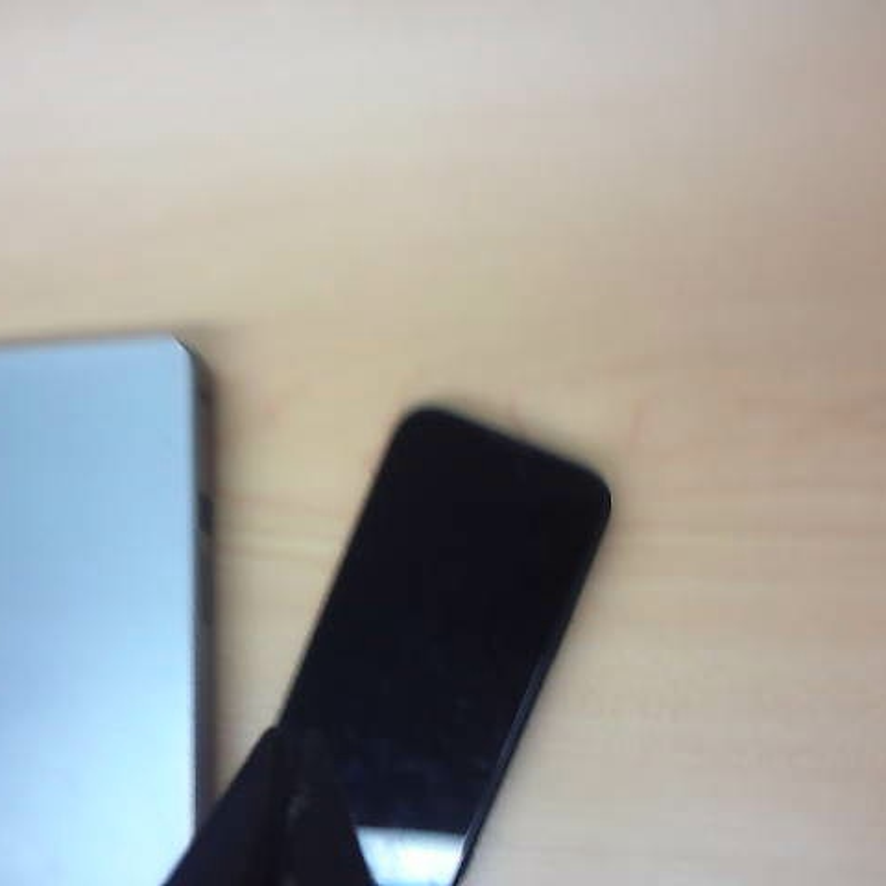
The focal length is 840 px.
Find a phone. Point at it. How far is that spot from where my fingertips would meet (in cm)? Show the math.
Where the fingertips would meet: pixel (295, 767), depth ≈ 9.6 cm
Phone: pixel (451, 598), depth ≈ 29.3 cm
Ahead = object depth − fingertip depth = 29.3 − 9.6 = 19.7 cm
Right of the fingertips ≈ 3.6 cm
Down from the fingertips ≈ 1.8 cm
Total distance = √(ahead² + right² + down²) = √(19.7² + 3.6² + 1.8²) = 20.1 cm
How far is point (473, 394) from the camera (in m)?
0.308
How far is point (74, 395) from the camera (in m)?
0.323
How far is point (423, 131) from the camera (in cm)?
31.8
